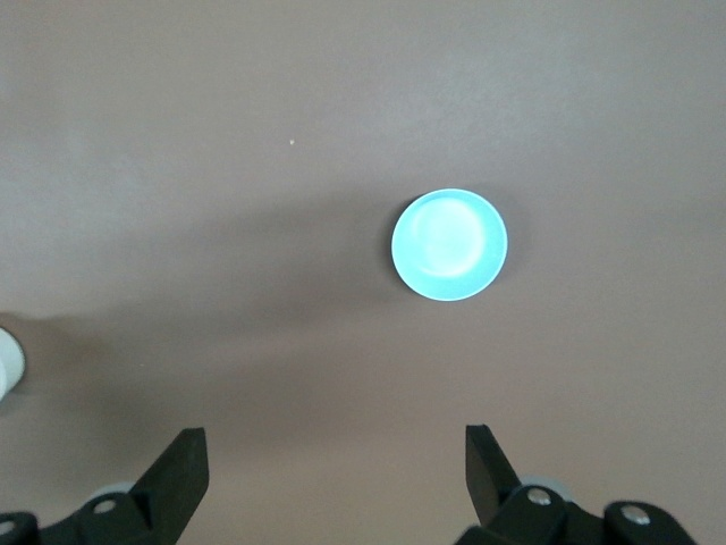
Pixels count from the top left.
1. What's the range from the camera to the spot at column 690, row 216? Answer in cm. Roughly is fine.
I'd say 46 centimeters.
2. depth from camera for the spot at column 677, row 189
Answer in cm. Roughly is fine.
Somewhere near 46 centimeters.
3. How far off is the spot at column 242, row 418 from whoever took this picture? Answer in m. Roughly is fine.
That's 0.57 meters.
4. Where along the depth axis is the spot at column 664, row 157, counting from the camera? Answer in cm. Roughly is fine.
It's 45 centimeters away.
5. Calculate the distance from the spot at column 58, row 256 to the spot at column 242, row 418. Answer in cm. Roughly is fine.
Roughly 30 centimeters in a straight line.
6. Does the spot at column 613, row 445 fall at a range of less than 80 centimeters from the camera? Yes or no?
Yes.
